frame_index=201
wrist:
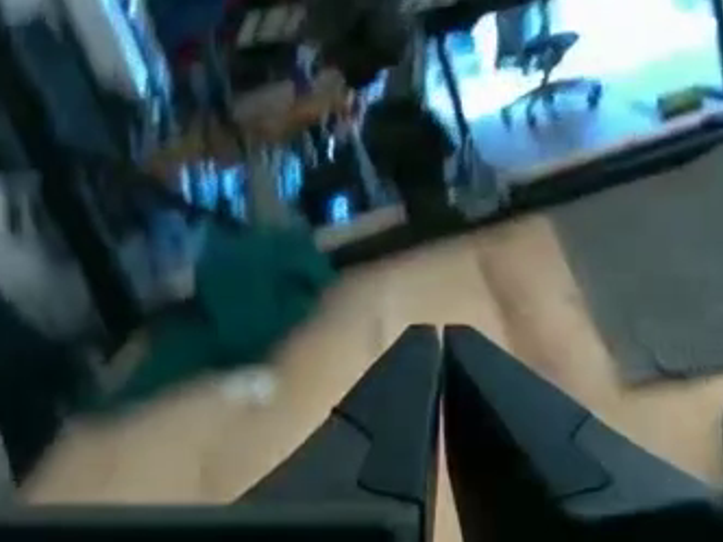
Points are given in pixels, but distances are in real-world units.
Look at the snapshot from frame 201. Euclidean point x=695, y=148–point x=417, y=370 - 780 mm
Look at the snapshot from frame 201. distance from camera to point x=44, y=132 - 742 mm
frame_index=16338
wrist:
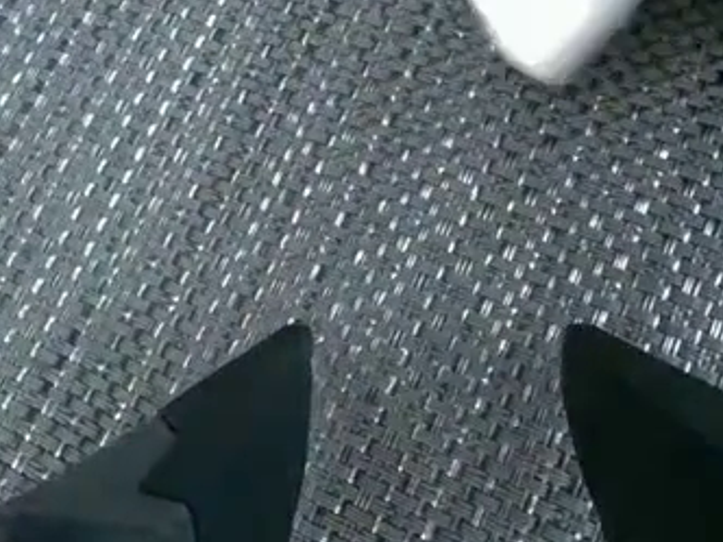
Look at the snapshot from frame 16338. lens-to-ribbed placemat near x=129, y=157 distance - 147 mm
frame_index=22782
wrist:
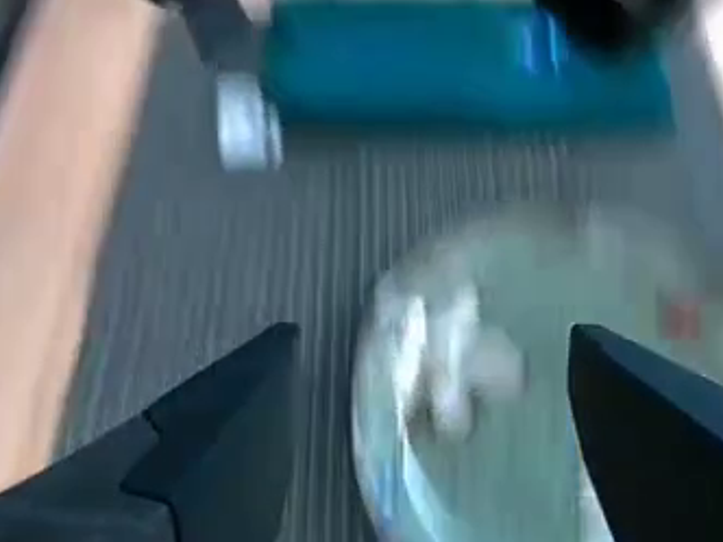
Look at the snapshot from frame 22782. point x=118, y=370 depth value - 343 mm
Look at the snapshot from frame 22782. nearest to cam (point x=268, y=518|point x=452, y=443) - point x=268, y=518
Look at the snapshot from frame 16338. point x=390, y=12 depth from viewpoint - 145 mm
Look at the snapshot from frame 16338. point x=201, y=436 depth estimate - 69 mm
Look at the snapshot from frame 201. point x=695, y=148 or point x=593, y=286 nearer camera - point x=593, y=286
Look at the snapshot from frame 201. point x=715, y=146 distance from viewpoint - 741 mm
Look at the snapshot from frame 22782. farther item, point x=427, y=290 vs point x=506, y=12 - point x=506, y=12
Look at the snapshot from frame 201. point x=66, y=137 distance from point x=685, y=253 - 613 mm
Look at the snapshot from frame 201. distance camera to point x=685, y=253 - 548 mm
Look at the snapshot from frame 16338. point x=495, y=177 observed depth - 131 mm
